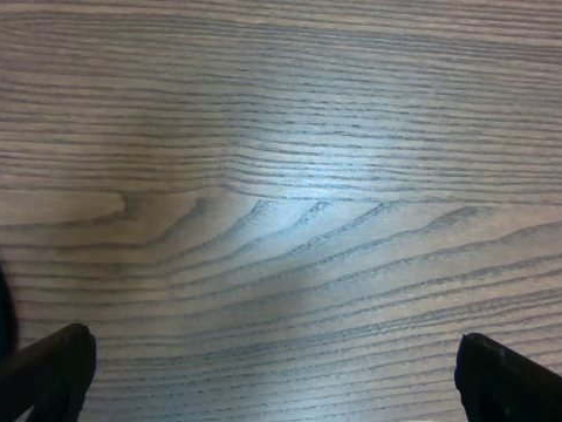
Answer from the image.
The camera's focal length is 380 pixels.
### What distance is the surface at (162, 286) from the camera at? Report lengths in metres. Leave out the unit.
0.190

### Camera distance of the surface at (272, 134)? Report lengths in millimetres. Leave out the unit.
196

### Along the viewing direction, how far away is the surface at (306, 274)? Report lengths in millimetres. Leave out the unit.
199

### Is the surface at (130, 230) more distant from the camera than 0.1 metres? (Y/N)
Y

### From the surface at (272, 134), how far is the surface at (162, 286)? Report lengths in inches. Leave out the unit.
3.7

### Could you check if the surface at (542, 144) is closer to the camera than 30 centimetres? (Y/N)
Y

